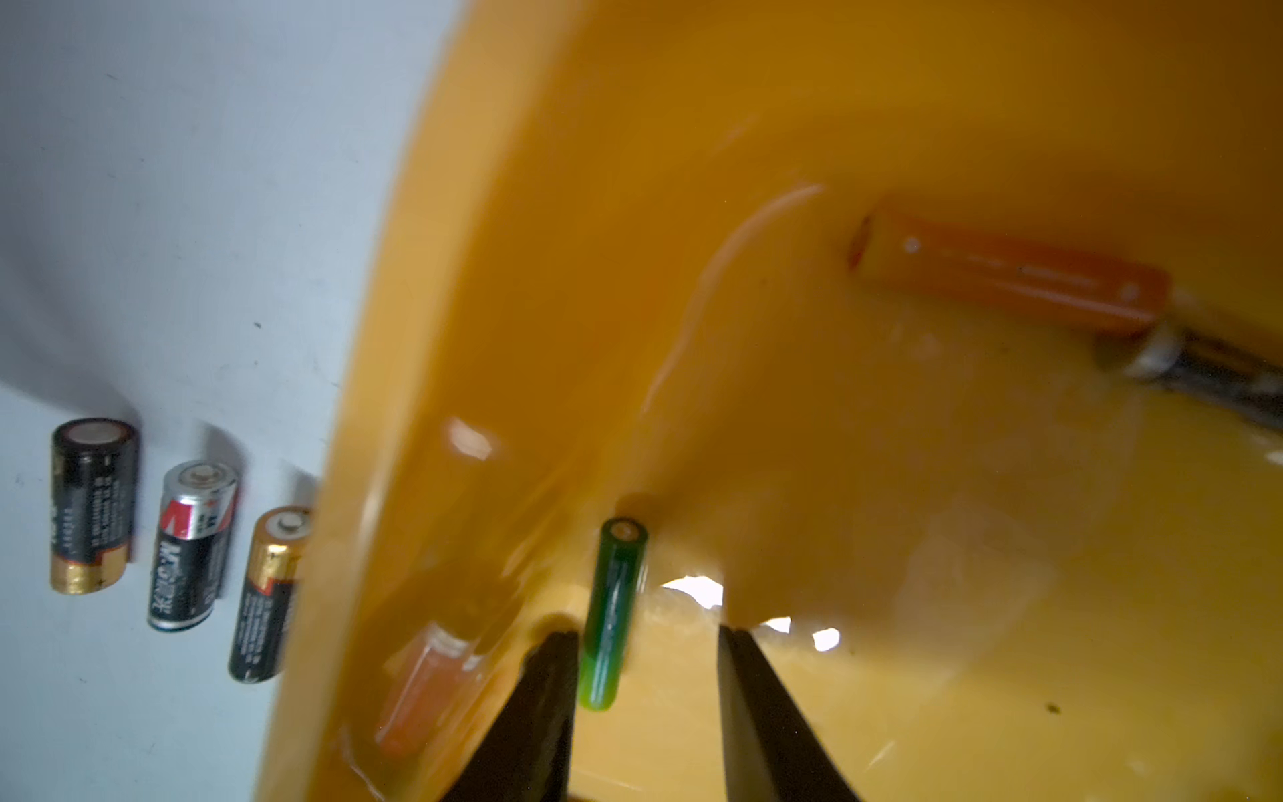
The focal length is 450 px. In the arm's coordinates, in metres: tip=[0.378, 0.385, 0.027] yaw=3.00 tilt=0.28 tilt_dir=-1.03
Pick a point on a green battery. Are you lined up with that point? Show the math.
Green battery: pixel (613, 611)
Where the gripper would land: (652, 612)
Offset right in the image ≈ -0.008 m
Offset up in the image ≈ 0.005 m
Image right, in the arm's axes = (cos(yaw), sin(yaw)) = (cos(3.00), sin(3.00)) = (-0.990, 0.141)
Image up, in the arm's axes = (-sin(yaw), cos(yaw)) = (-0.141, -0.990)
Move = offset right × image right + offset up × image up = -0.008 × (-0.990, 0.141) + 0.005 × (-0.141, -0.990) = (0.007, -0.006) m
Target = tip + move = (0.378, 0.385) + (0.007, -0.006) = (0.385, 0.379) m
Length of the move = √(0.007² + (-0.006)²) = 0.009 m
Lined up (within 0.02 m)? 0.009 < 0.02, so yes
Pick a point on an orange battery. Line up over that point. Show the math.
Orange battery: pixel (1006, 279)
Where the gripper would land: (652, 612)
Offset right in the image ≈ 0.058 m
Offset up in the image ≈ 0.073 m
Image right, in the arm's axes = (cos(yaw), sin(yaw)) = (cos(3.00), sin(3.00)) = (-0.990, 0.141)
Image up, in the arm's axes = (-sin(yaw), cos(yaw)) = (-0.141, -0.990)
Move = offset right × image right + offset up × image up = 0.058 × (-0.990, 0.141) + 0.073 × (-0.141, -0.990) = (-0.068, -0.064) m
Target = tip + move = (0.378, 0.385) + (-0.068, -0.064) = (0.310, 0.321) m
Length of the move = √((-0.068)² + (-0.064)²) = 0.093 m
Lined up already (within 0.02 m)? 0.093 ≥ 0.02, so no
